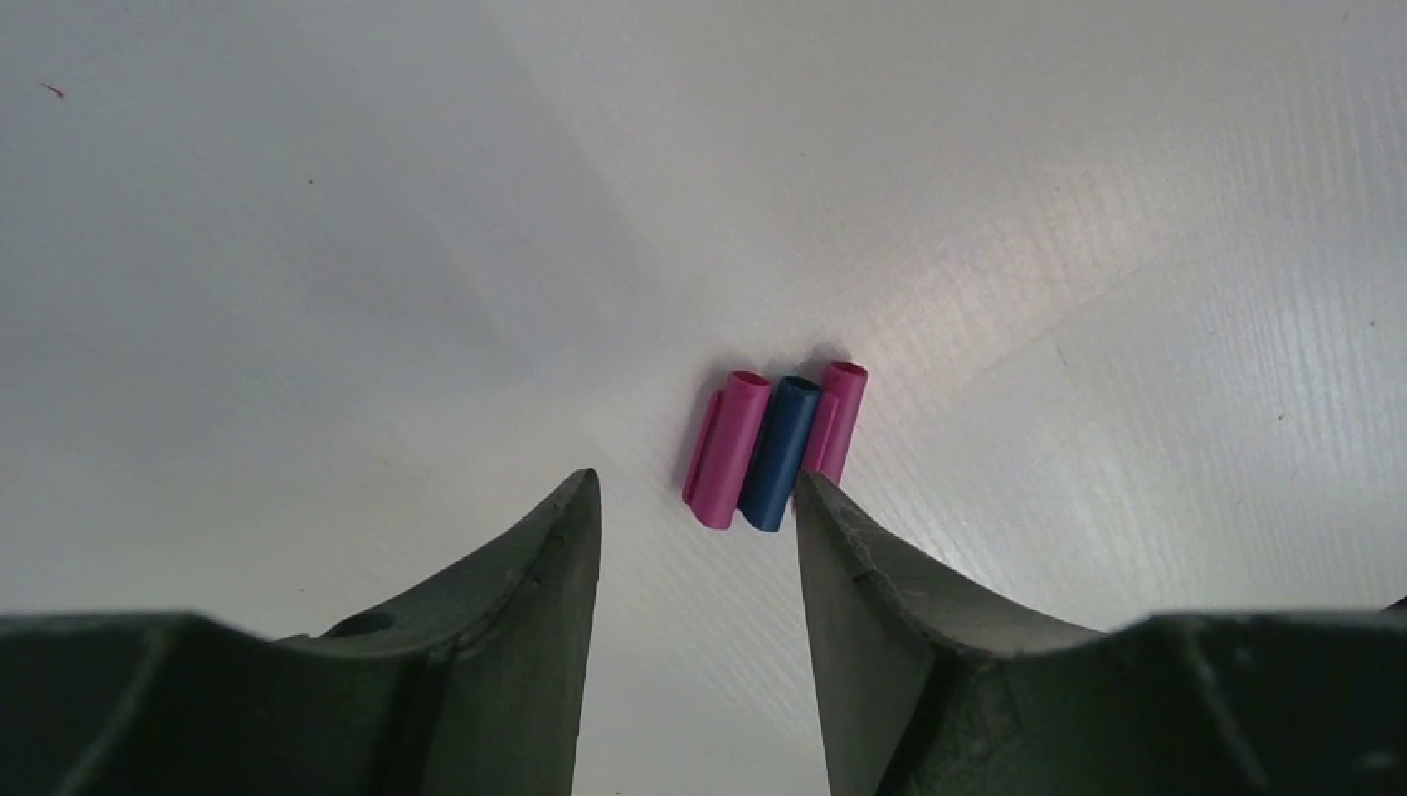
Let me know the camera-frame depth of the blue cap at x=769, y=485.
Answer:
Approx. 18.7cm
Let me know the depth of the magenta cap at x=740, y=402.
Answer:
Approx. 17.8cm
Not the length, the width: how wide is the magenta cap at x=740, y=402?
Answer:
Approx. 1.5cm
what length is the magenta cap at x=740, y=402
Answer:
Approx. 4.2cm
